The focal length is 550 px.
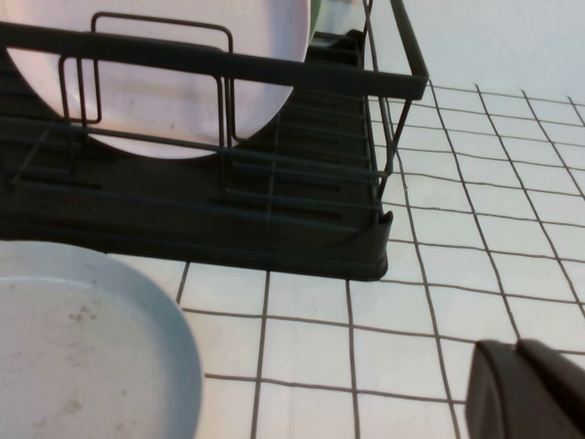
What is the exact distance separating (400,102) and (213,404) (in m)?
0.31

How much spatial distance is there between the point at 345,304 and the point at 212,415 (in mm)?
93

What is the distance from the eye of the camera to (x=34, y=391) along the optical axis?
0.24 meters

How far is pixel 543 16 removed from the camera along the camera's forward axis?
48.4cm

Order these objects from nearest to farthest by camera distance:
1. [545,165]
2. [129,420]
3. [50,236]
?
[129,420], [50,236], [545,165]

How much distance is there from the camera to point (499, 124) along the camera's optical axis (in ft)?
1.53

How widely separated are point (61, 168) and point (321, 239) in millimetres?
161

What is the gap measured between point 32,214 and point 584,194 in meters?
0.37

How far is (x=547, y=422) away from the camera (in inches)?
3.21

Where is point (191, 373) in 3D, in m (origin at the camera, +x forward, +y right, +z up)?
(0.246, -0.042, -0.066)

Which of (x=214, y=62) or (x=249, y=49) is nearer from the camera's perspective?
(x=214, y=62)

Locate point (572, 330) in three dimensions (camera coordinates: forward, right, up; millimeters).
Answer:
(307, 158, -58)

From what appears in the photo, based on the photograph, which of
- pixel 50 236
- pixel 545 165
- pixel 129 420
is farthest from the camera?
pixel 545 165

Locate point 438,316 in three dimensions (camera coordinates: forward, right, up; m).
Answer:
(0.299, 0.083, -0.049)

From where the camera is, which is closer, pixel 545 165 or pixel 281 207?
pixel 281 207

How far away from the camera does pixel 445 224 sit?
0.36 meters

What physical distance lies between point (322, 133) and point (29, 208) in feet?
0.65

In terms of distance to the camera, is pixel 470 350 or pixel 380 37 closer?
pixel 470 350

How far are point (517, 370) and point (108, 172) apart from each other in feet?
0.94

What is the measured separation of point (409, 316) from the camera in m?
0.29

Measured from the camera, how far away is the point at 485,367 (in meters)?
0.10

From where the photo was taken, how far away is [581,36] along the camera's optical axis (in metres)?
0.49

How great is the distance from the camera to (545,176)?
1.371 ft
